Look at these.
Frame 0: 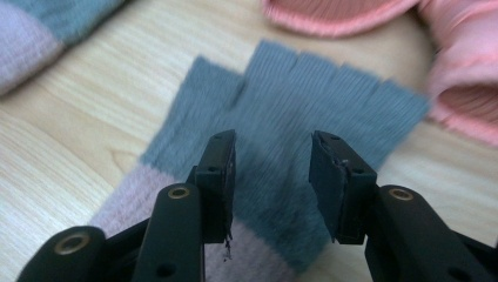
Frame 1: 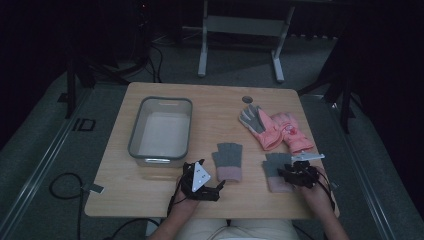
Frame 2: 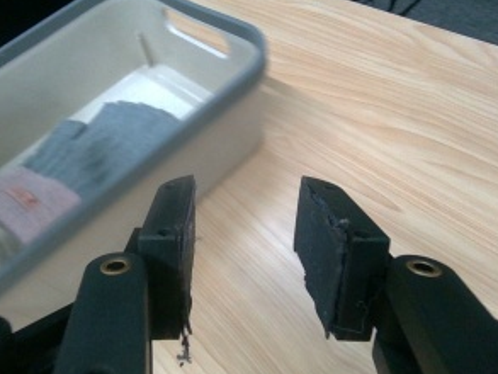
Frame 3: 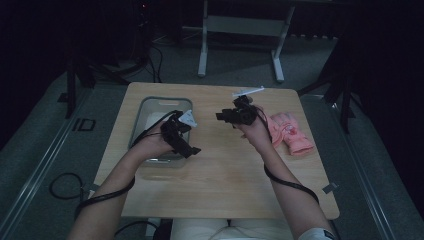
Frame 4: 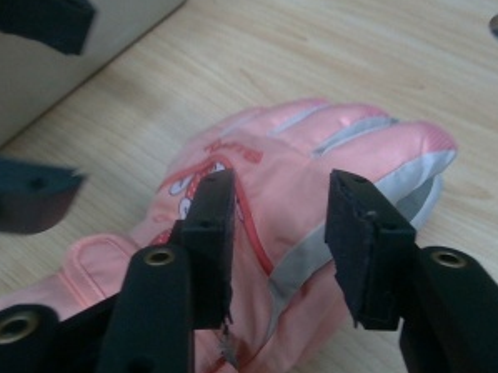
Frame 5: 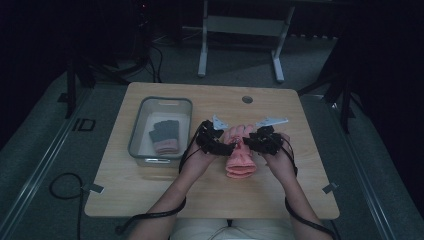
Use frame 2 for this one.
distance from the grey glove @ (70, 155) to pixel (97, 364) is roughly 11.0 in
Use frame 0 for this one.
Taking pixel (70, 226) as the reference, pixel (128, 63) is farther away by 1.5 in.
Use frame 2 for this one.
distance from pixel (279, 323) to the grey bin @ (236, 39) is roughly 7.7 in
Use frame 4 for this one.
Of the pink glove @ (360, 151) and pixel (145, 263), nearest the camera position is pixel (145, 263).
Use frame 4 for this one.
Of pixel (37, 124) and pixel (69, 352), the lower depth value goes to pixel (69, 352).
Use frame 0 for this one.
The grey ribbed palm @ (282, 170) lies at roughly 4.1 in from the camera.
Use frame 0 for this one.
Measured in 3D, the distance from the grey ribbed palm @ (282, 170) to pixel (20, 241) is 4.9 in.
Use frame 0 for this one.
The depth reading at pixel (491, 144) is 5.1 in.
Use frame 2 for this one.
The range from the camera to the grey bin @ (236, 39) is 10.5 in.
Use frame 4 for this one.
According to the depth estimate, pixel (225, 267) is 3.0 in from the camera.
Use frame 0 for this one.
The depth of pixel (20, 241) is 4.6 in.
